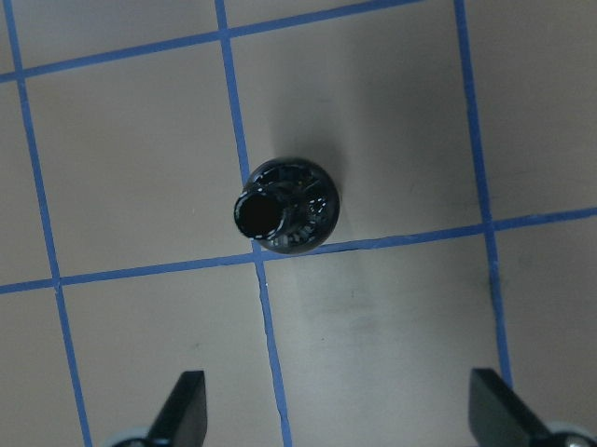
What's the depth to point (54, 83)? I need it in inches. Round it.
19
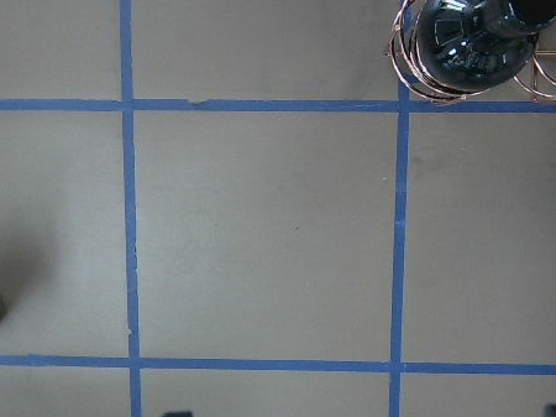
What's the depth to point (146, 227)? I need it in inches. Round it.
21
